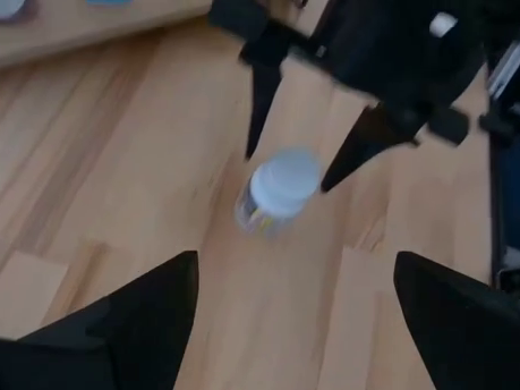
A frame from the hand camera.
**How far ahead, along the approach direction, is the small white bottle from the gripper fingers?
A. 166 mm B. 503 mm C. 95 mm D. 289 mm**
A

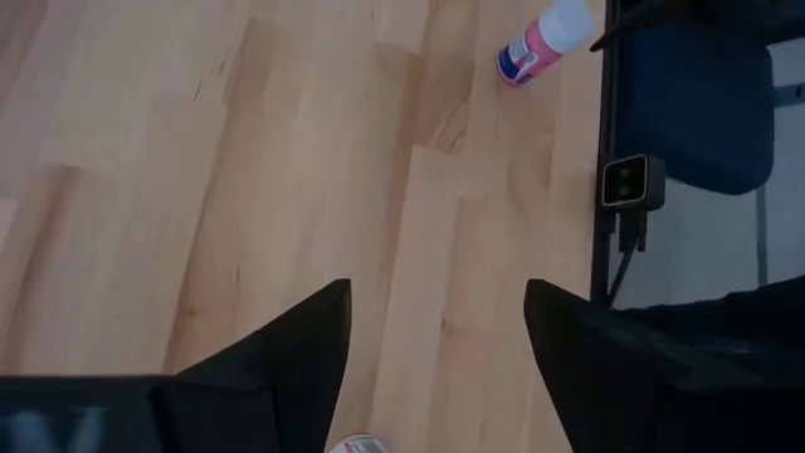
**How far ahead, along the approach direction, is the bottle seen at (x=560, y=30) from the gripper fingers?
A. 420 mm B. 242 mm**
B

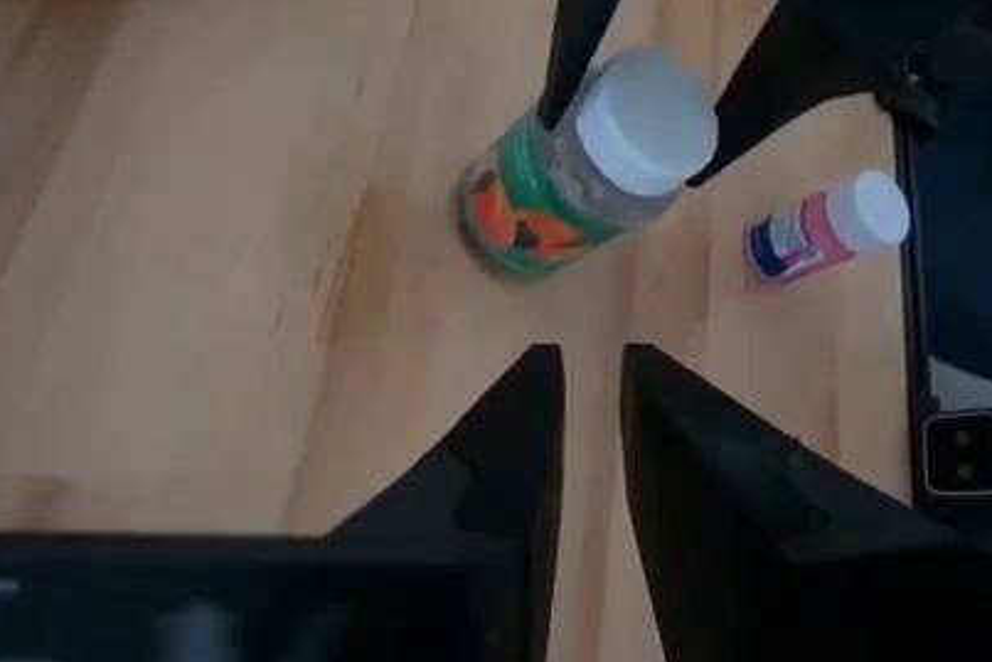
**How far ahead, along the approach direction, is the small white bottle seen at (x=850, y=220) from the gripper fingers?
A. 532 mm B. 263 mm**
B

